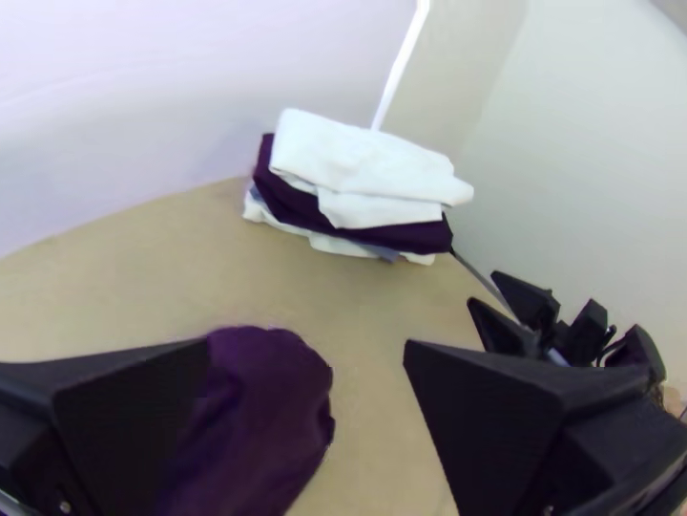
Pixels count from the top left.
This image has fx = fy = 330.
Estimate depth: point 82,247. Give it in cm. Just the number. 35.5
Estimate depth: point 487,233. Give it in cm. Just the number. 167.7
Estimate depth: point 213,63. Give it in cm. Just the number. 45.6
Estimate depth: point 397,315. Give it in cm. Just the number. 47.1
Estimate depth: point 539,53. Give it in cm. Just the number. 116.2
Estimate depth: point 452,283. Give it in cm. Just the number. 56.5
